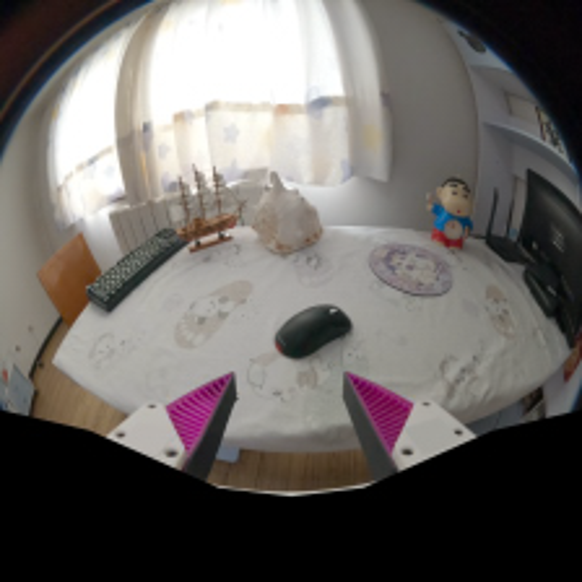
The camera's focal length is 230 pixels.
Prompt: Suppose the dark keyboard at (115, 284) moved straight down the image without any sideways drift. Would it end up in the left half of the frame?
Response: yes

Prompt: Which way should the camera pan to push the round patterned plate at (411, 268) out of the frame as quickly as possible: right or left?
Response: left

